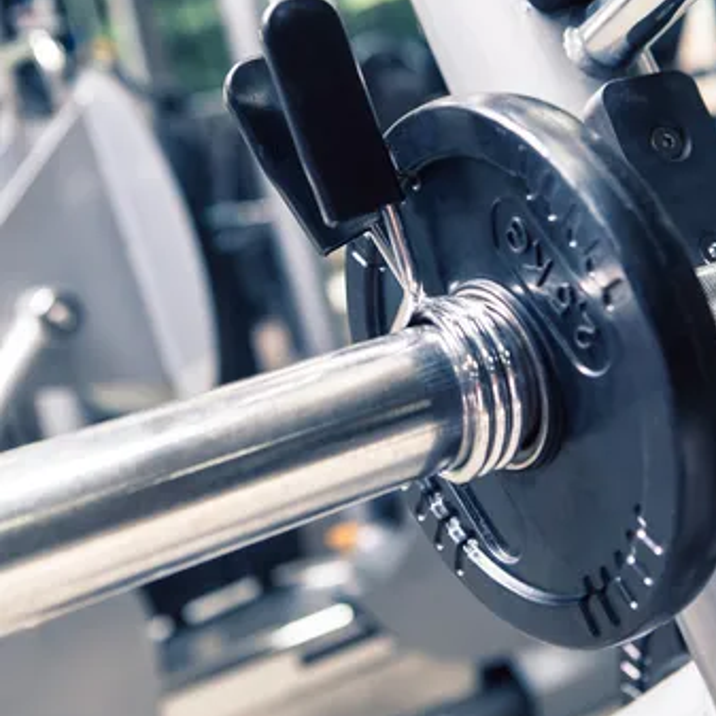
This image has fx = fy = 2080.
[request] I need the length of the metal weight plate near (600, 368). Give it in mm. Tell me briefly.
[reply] Judging from the image, the metal weight plate near (600, 368) is about 191 mm long.
